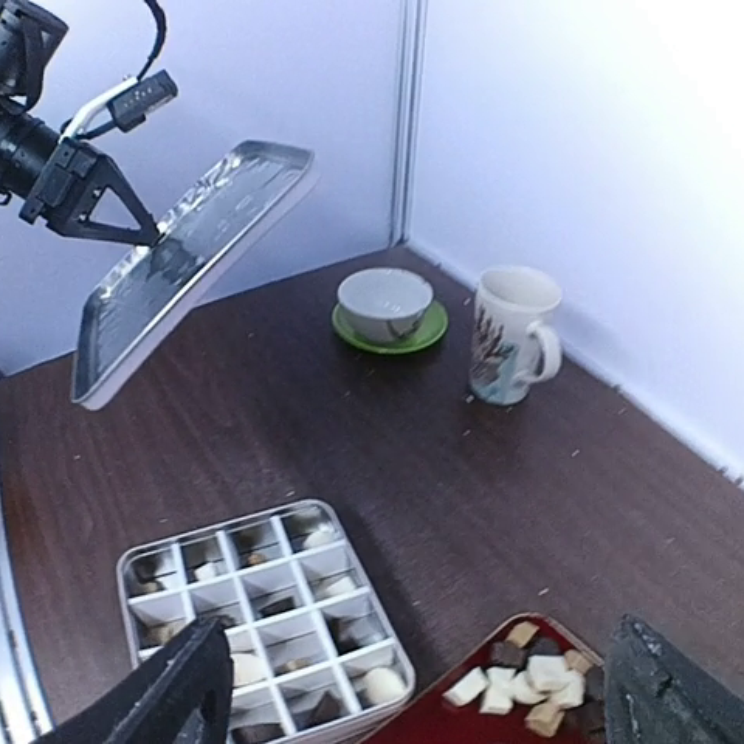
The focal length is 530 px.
Query: Could you tell me how far to the left or right the white divided box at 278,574 is from the fingers, in metres?
Result: 0.101 meters left
Query: how far should the hand go to the side and up or down to be in front of the tray at 433,721
I need it in metres.
Result: 0.017 meters right; 0.283 meters down
Query: Q: in the end effector's frame, how should the end effector translate to align with the chocolate at 504,654, in metres?
Result: 0.071 meters right; 0.253 meters down
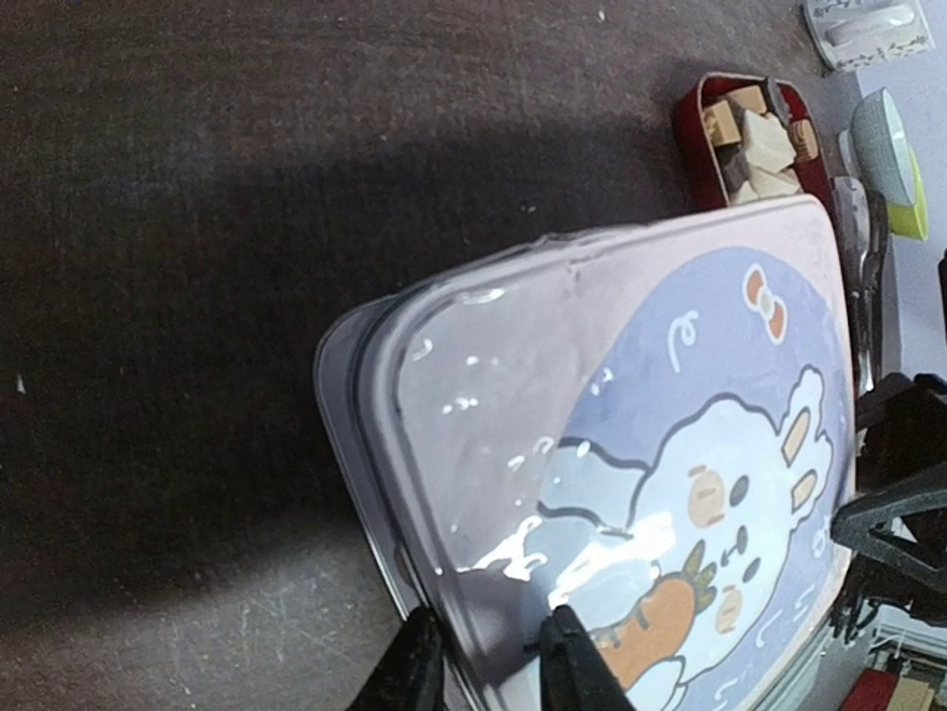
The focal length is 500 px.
Query: Could you tell me how far to the left or right the lid is from the fingers, in metres?
Result: 0.023 meters right
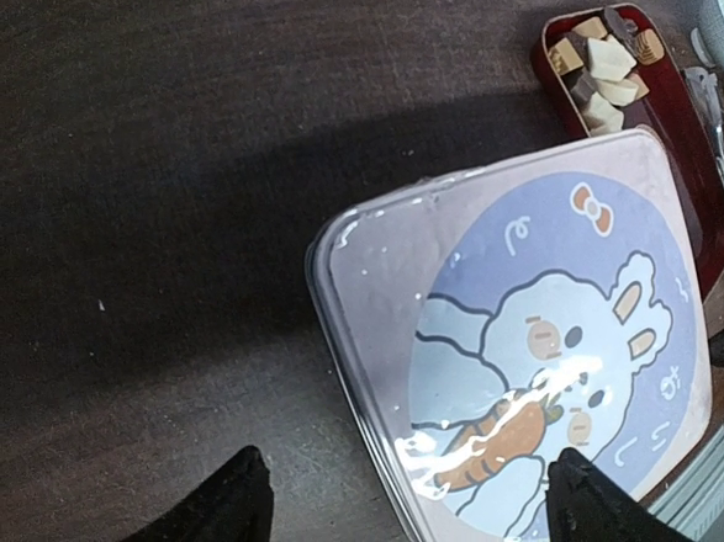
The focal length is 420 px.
Query: Could you tell me how far to the left or right the lid is from the fingers, in metres?
Result: 0.034 meters right
